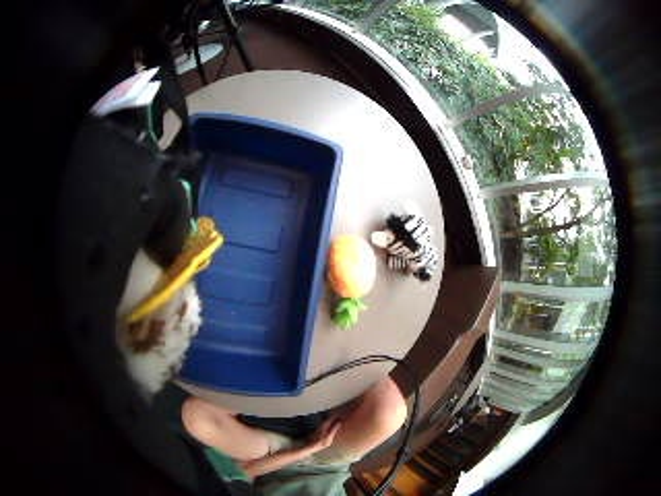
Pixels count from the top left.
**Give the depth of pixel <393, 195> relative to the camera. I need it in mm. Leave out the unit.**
371

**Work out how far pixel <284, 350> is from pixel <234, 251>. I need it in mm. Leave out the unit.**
209

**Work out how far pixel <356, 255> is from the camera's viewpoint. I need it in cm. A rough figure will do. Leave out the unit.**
24

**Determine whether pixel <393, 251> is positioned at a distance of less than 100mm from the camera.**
No

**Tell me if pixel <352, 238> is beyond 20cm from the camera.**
Yes

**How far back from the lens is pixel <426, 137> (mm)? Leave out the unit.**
970

